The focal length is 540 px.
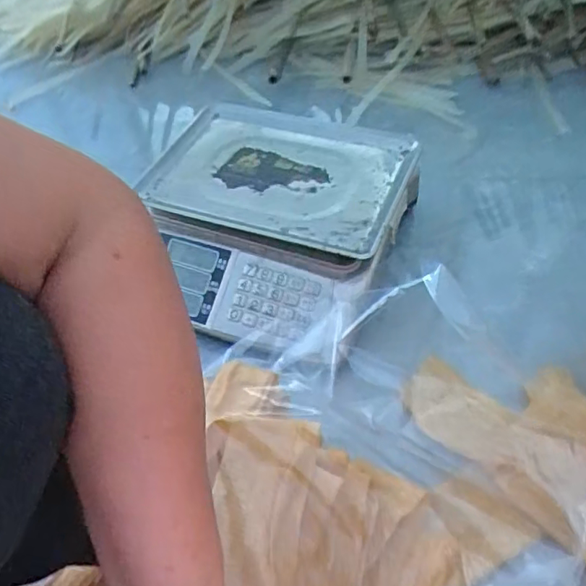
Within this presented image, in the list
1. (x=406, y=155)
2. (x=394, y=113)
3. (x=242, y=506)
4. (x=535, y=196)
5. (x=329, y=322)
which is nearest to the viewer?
(x=242, y=506)

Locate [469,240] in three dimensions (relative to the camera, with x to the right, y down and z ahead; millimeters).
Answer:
(252, -75, 780)

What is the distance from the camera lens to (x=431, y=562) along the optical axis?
490 mm

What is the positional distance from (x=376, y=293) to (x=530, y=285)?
8.56 inches

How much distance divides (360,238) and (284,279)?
0.10m

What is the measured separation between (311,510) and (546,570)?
0.679 feet

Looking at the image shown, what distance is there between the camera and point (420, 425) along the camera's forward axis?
57.4 centimetres

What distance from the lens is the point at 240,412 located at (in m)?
0.48

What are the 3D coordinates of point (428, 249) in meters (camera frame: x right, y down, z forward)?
(0.188, -0.060, 0.756)

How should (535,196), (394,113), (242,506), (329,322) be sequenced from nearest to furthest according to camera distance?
1. (242,506)
2. (329,322)
3. (535,196)
4. (394,113)

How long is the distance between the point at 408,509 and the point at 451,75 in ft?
2.88

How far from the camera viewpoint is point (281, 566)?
441 millimetres

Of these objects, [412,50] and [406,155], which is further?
[412,50]

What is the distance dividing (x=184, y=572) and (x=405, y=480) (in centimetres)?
32.2

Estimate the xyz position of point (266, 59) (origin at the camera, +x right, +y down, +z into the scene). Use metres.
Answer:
(-0.052, -0.453, 1.056)

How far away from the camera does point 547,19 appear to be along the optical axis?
0.95 metres

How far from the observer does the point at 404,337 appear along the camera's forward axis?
648 mm

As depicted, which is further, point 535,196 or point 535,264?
point 535,196

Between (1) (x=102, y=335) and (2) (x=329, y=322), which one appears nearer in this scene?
(1) (x=102, y=335)

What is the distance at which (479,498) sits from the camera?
20.65 inches

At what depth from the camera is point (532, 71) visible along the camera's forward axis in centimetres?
98.2

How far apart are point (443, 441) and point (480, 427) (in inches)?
1.57

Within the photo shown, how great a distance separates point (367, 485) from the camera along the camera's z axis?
19.37 inches
